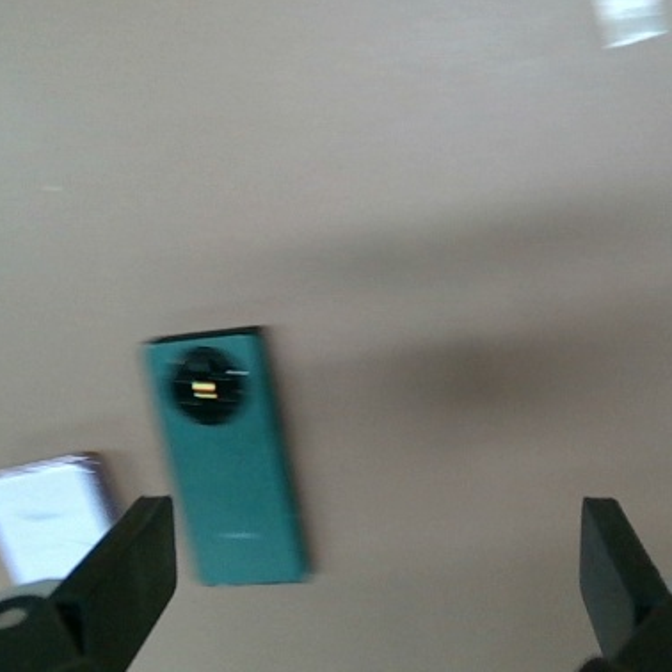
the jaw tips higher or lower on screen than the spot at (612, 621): Higher.
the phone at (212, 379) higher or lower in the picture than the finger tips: Higher.
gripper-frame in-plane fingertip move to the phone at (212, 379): 4.2 inches left / 1.1 inches down.
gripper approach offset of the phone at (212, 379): 8.5 inches.
